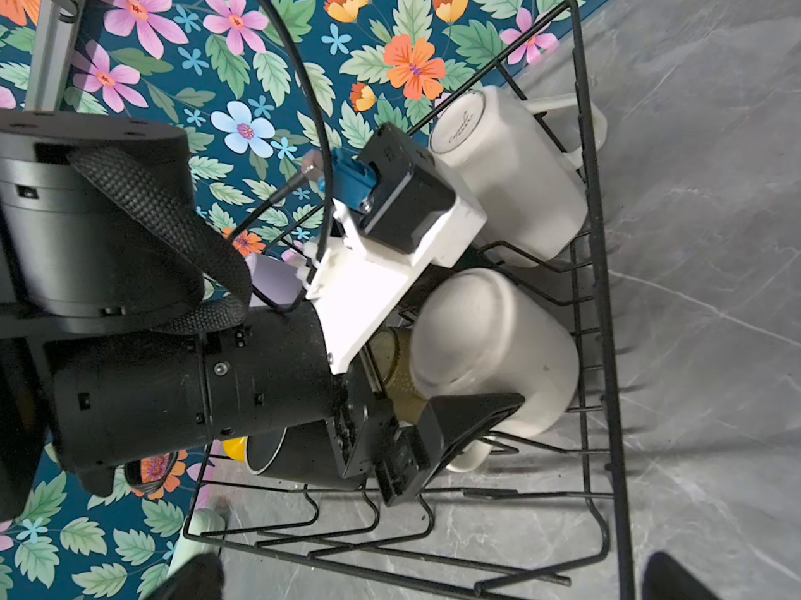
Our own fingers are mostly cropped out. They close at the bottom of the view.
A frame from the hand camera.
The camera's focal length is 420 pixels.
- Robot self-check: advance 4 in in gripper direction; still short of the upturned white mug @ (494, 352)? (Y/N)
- Y
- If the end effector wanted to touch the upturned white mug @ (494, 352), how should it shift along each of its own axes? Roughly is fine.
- 4 cm to the right; 3 cm down; 14 cm forward
